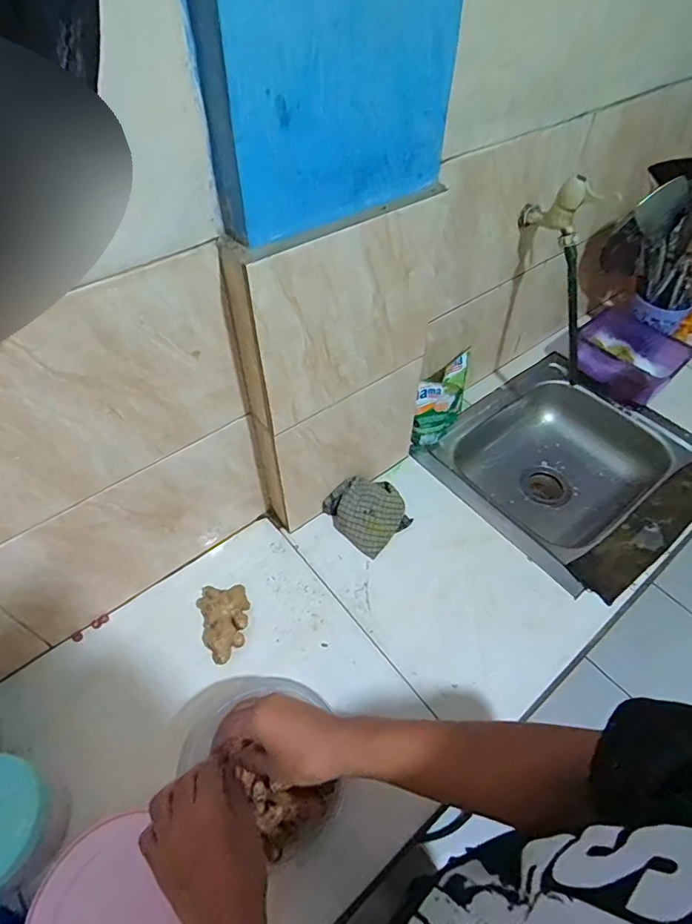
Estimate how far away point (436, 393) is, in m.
0.942
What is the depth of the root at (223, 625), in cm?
75.0
